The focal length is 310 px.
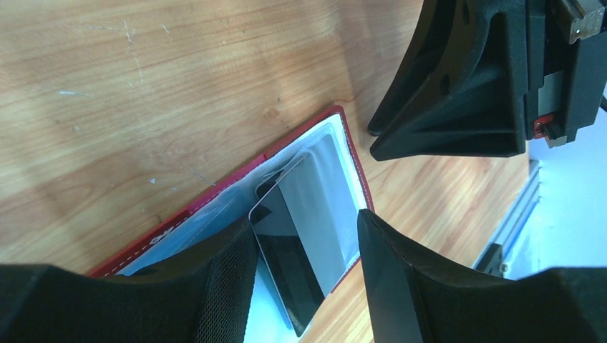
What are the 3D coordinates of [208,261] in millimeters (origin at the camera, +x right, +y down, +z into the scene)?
(-26, 23, 81)

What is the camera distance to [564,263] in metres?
0.577

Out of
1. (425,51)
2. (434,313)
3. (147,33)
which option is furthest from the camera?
(425,51)

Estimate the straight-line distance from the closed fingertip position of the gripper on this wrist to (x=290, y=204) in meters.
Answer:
0.015

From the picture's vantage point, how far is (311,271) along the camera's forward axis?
174mm

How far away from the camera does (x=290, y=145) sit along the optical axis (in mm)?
163

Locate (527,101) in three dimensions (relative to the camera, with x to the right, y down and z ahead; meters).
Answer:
(0.090, -0.030, 0.125)

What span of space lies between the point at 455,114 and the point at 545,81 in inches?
1.56

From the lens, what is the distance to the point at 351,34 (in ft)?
0.612

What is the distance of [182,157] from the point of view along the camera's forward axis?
0.129m

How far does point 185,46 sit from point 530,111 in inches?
5.80

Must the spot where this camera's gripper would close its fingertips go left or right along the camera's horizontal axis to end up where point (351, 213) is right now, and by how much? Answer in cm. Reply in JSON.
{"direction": "right", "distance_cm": 2.7}

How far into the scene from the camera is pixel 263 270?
156 mm

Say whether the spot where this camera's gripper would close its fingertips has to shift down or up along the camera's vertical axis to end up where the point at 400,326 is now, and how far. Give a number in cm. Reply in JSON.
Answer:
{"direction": "down", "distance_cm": 2.1}

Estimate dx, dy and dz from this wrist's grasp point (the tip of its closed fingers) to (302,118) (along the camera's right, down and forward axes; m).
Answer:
(-0.003, -0.049, 0.020)

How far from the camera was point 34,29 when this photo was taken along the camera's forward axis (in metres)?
0.095

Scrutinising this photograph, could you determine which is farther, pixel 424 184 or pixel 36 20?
pixel 424 184

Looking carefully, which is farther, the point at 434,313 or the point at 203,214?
the point at 203,214

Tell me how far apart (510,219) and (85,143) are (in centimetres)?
49.7

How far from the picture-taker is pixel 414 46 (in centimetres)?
15.6

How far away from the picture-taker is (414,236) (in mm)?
266

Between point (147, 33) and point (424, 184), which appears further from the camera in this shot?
point (424, 184)

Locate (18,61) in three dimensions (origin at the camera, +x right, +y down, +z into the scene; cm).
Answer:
(-8.9, -3.5, 9.4)

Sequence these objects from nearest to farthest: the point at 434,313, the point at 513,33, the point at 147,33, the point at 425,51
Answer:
the point at 434,313 → the point at 513,33 → the point at 147,33 → the point at 425,51

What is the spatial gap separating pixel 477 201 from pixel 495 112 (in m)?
0.238

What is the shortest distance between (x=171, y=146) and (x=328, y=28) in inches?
4.31
